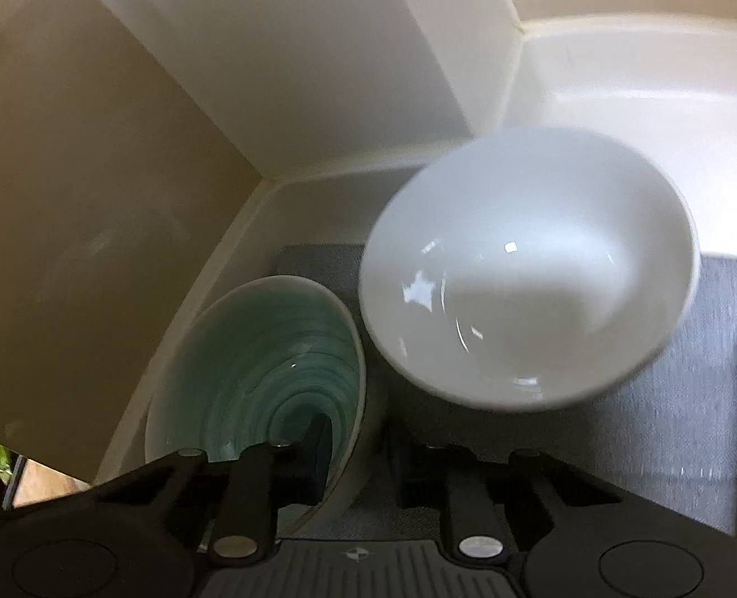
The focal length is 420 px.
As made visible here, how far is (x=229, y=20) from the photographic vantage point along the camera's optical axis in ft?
0.509

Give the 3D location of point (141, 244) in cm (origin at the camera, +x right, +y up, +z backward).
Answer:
(-12.2, 3.1, -20.1)

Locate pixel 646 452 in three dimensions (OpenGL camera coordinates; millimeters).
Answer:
(98, -52, -116)

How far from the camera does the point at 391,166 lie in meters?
0.201

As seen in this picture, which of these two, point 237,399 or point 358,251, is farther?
point 358,251

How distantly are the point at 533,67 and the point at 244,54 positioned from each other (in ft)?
0.604

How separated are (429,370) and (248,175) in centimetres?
19.1

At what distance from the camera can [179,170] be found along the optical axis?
0.214 meters

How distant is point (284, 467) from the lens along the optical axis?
87 mm

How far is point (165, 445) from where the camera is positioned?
0.503 feet

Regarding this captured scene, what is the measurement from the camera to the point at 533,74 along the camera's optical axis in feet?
0.765

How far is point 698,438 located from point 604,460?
0.038 metres

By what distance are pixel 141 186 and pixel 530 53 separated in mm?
254

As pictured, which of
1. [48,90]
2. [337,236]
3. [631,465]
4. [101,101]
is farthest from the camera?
[337,236]

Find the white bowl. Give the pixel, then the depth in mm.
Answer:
(525, 296), 160 mm

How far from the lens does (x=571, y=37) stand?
0.212 meters

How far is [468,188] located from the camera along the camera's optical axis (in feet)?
0.524

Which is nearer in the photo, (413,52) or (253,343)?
(413,52)

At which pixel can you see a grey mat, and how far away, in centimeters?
(720, 312), 12.4 centimeters
